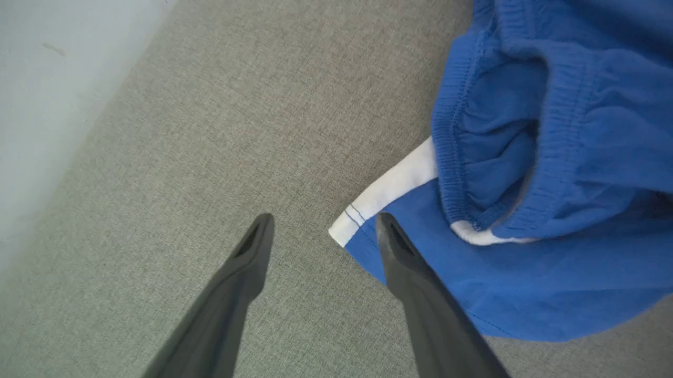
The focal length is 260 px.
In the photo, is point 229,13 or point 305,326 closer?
point 305,326

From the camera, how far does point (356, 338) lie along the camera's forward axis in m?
0.150

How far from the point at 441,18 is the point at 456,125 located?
0.085m

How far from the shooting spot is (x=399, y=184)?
0.151 meters

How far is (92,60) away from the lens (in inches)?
10.47

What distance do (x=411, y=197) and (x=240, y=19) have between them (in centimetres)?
20.0

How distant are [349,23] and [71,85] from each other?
0.995ft

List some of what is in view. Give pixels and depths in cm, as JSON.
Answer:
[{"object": "gathered waistband", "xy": [557, 121], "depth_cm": 10.3}]

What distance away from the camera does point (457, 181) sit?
0.139 m

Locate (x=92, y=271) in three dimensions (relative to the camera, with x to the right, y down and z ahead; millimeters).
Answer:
(-191, 70, 194)

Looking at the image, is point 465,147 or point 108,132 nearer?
point 465,147

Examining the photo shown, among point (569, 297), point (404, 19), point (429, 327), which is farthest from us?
point (404, 19)

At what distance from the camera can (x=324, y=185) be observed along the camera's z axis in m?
0.167

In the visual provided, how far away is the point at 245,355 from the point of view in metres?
0.158

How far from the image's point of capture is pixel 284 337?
15.6 centimetres

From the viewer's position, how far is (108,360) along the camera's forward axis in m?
0.178

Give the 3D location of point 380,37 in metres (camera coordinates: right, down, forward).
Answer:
(0.032, -0.102, 0.178)

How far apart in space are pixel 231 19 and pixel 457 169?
214 mm
